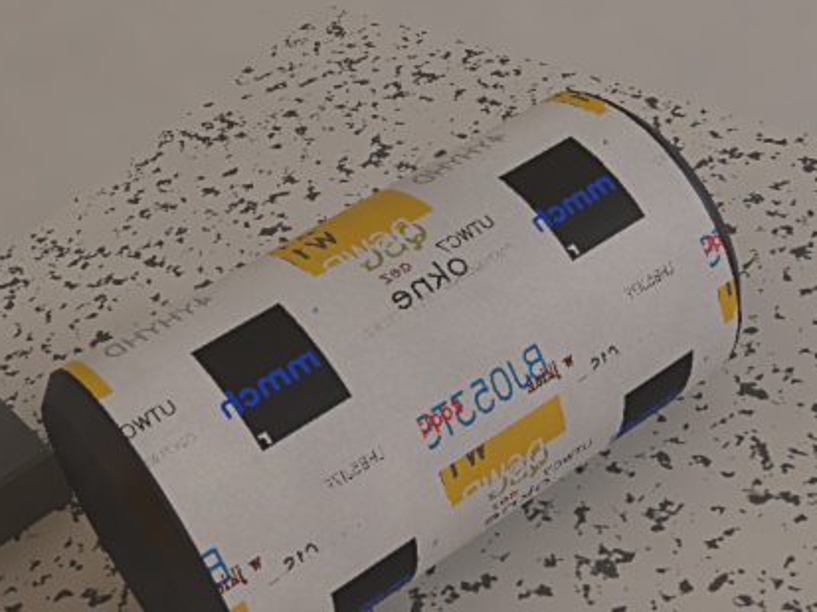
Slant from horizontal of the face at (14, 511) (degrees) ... 90 deg
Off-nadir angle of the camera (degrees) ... 49 deg
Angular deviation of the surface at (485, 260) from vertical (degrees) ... 62 deg
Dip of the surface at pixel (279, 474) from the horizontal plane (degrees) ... 50 deg
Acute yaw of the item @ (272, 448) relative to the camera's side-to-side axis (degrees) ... 35 deg
